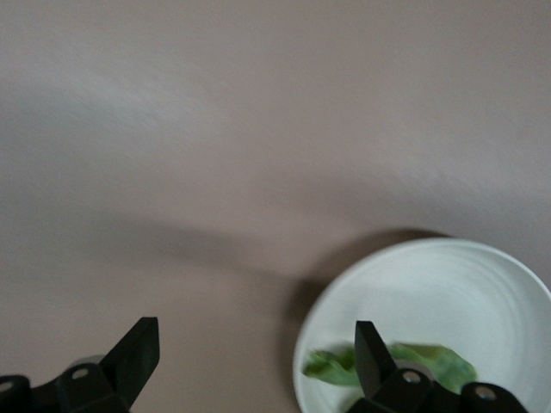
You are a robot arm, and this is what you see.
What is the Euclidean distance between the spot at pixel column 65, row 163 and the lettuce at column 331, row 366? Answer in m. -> Around 0.247 metres
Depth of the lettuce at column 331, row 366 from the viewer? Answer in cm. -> Around 25.1 centimetres
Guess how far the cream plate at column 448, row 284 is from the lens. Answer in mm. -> Around 253 millimetres
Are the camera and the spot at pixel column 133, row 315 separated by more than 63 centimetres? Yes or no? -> No
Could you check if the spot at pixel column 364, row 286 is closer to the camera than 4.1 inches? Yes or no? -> No
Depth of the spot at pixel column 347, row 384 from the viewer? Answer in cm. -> Around 25.4 centimetres
